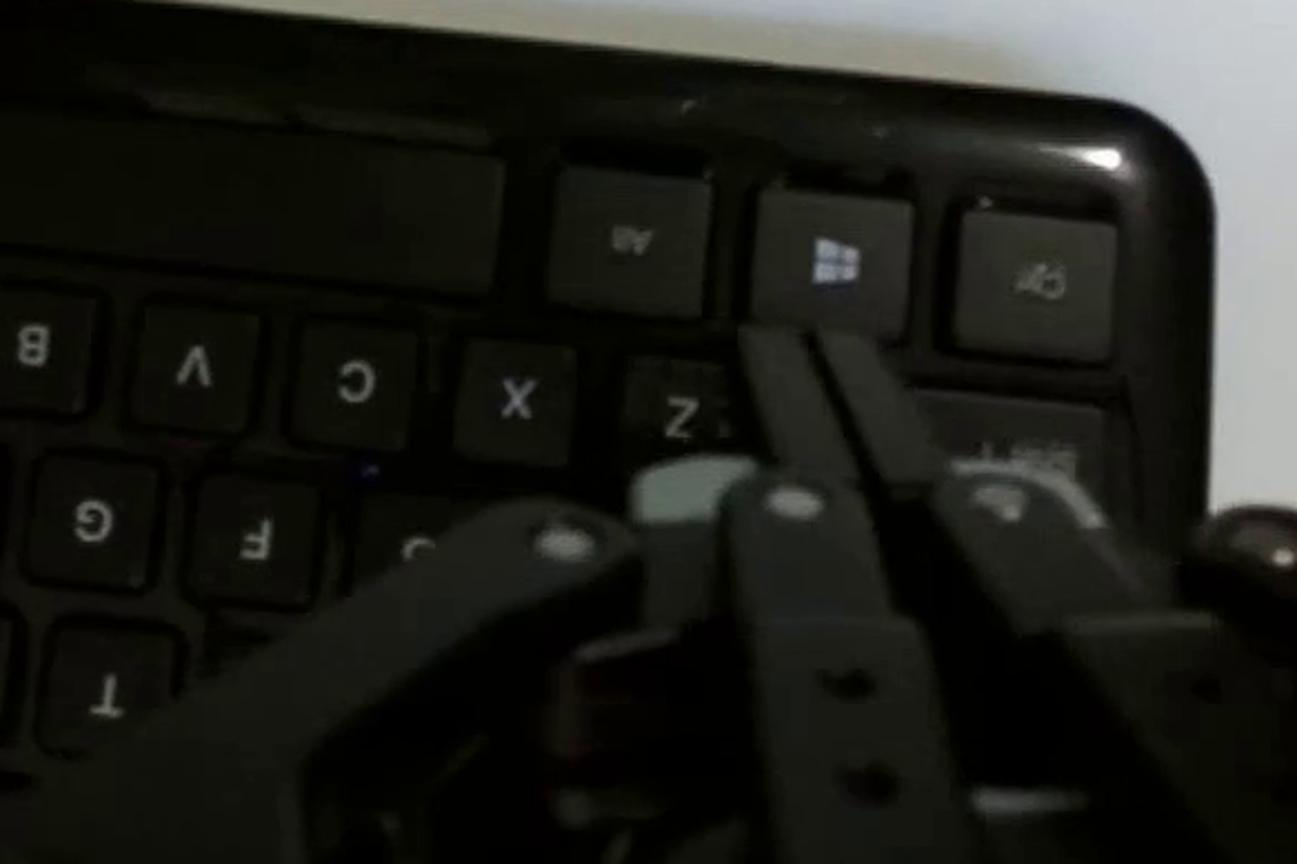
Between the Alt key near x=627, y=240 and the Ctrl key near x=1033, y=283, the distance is 4.7 centimetres.
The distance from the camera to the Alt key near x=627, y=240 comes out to 19.0 centimetres.
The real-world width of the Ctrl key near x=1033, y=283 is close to 1.9 centimetres.
